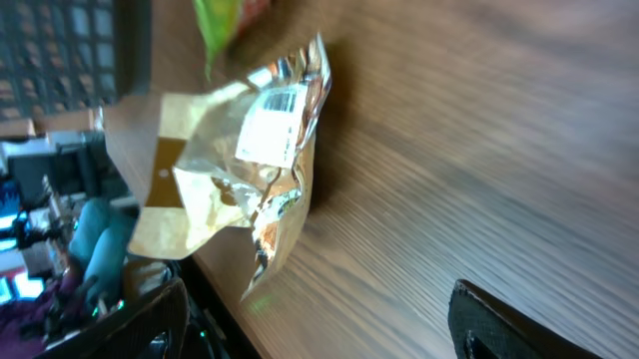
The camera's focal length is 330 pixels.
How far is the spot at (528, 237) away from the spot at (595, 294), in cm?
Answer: about 3.0 cm
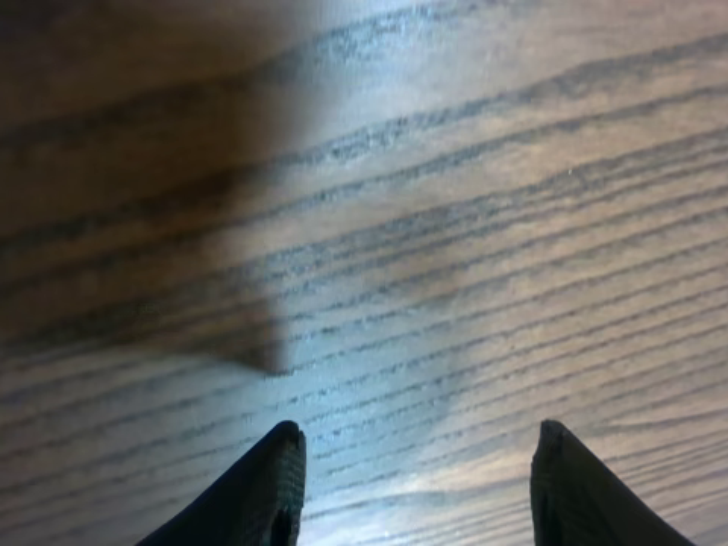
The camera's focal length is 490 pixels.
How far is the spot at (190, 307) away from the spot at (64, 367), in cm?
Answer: about 2.6 cm
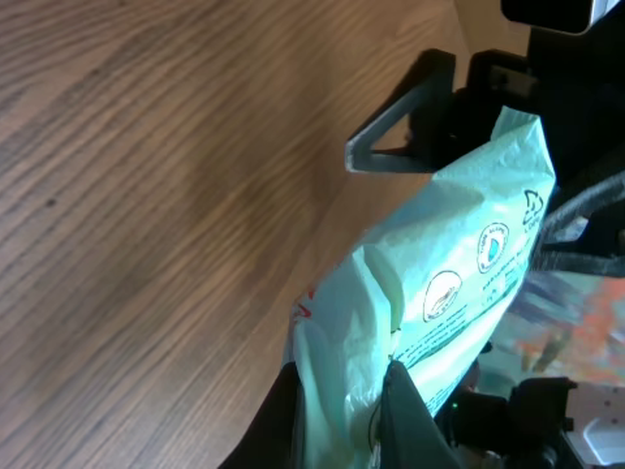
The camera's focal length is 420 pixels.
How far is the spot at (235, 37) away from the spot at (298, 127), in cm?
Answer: about 9.1 cm
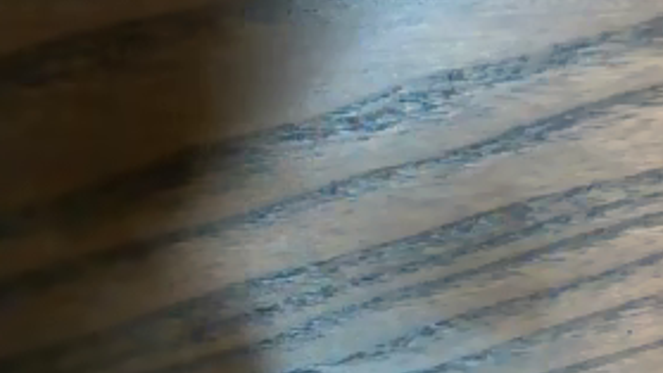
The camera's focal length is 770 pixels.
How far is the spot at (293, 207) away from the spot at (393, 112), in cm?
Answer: about 1.7 cm
